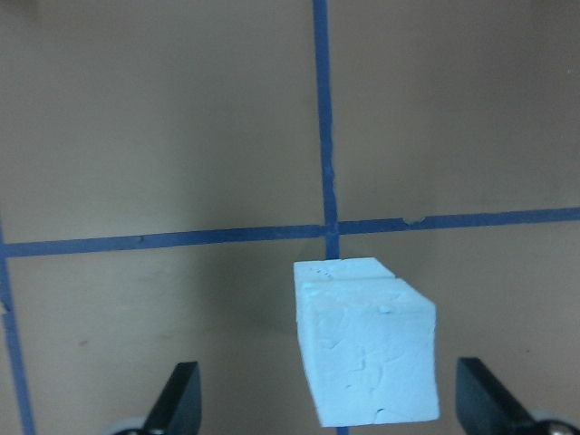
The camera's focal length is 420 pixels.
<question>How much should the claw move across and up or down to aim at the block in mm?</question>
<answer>right by 22 millimeters, up by 4 millimeters</answer>
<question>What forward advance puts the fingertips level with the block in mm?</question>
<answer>around 39 millimeters</answer>
